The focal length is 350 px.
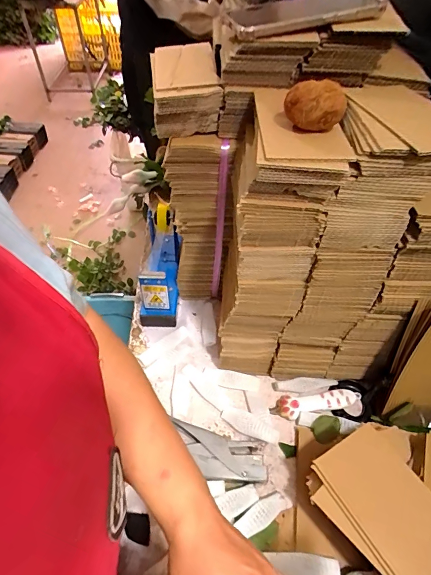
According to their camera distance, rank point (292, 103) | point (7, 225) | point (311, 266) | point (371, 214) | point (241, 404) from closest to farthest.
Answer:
point (7, 225), point (292, 103), point (371, 214), point (311, 266), point (241, 404)

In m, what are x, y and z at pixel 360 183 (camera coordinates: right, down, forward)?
(0.132, -0.094, 0.322)

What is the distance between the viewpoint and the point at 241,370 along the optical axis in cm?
54.0

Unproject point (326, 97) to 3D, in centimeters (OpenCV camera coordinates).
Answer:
(9.4, -16.1, 30.0)

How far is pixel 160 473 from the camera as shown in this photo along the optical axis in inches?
11.26

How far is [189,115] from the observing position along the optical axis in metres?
0.427

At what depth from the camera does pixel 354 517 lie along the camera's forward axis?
0.354 meters

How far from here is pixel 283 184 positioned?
32.0 centimetres

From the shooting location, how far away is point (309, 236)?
1.176ft

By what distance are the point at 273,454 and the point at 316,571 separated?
0.430ft

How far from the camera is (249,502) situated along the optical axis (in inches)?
16.80

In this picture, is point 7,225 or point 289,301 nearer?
point 7,225

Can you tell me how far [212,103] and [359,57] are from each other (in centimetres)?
16.0

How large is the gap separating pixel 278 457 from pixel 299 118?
1.350 feet

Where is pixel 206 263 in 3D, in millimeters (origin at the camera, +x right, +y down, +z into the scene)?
(-15, -40, 582)

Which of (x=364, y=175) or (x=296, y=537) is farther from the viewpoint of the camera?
(x=296, y=537)

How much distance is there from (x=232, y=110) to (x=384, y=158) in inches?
7.52

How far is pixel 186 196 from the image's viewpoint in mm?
496

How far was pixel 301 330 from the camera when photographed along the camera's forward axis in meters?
0.463

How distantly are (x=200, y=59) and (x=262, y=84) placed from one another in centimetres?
9.9

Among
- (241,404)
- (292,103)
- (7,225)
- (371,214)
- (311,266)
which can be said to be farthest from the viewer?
(241,404)

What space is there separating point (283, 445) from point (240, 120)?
0.425m

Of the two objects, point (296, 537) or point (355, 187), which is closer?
point (355, 187)
